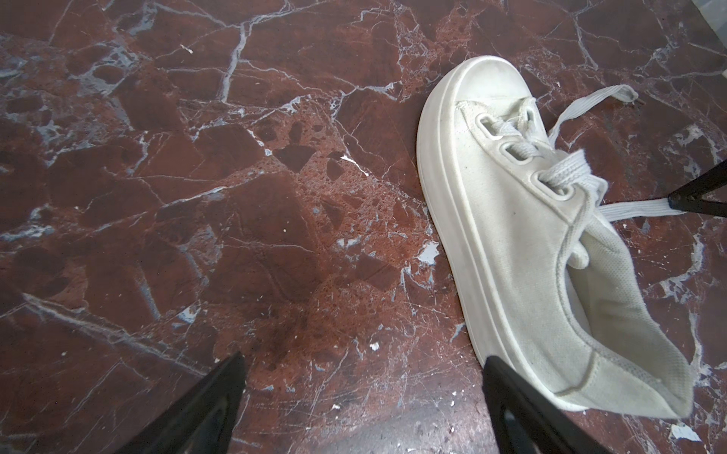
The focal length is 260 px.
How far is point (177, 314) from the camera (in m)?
0.16
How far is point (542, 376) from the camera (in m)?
0.15
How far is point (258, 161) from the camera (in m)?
0.20
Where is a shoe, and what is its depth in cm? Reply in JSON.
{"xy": [531, 235], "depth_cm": 15.4}
